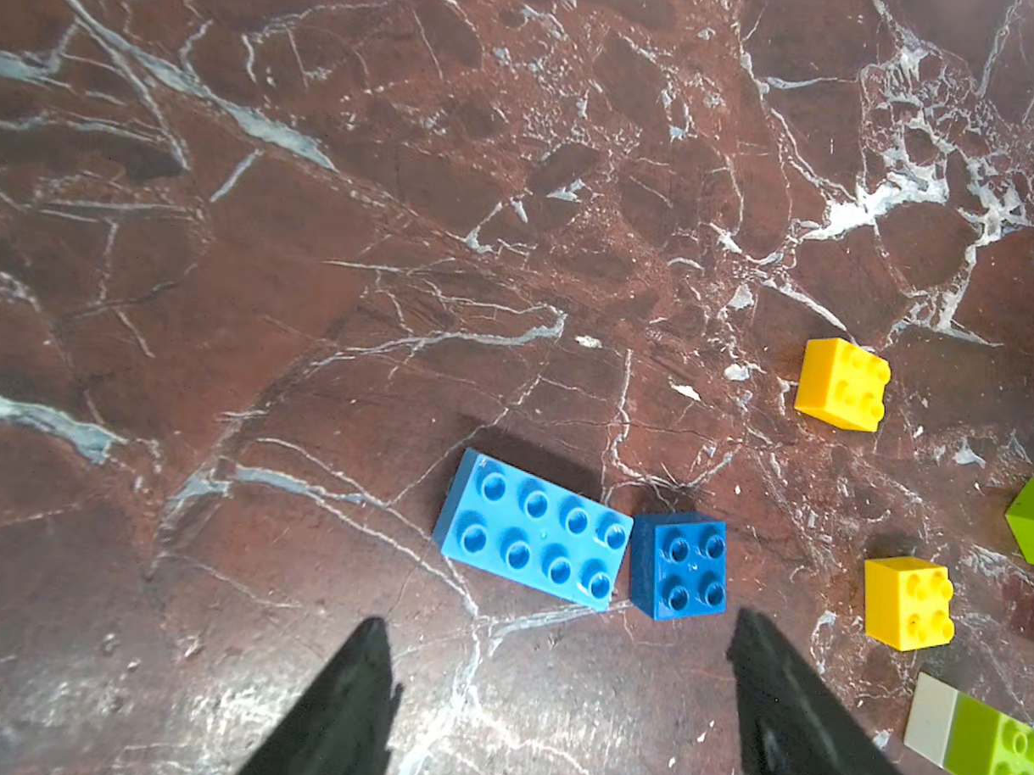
Sliding the camera sideways to centre the yellow brick near column 906, row 584, which way should it move, left or right?
[a] left [b] right
Answer: b
To retreat from the yellow brick near column 906, row 584, should a gripper at the image's centre head left or right in the picture?
[a] left [b] right
Answer: a
